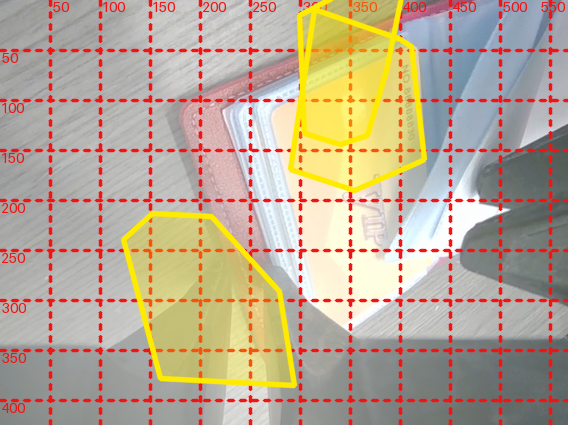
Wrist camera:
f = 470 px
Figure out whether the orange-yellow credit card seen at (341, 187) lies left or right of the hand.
right
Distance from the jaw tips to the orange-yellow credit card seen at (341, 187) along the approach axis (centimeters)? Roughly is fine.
2 cm
